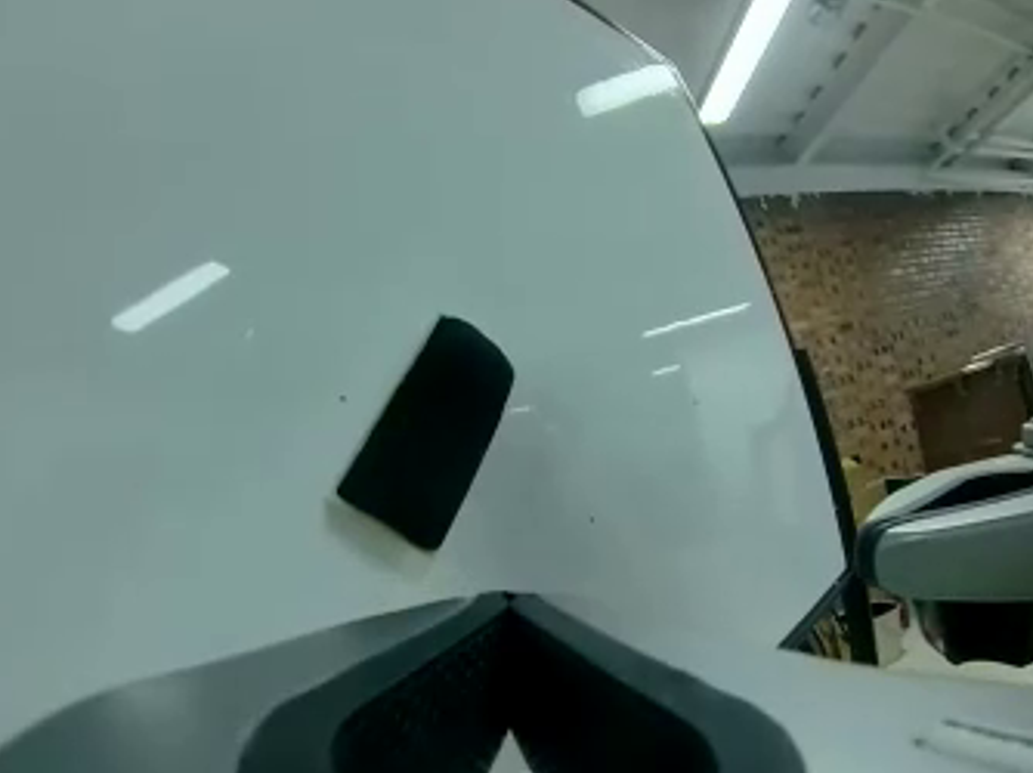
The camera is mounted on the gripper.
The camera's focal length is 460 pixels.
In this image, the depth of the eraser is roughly 10 inches.
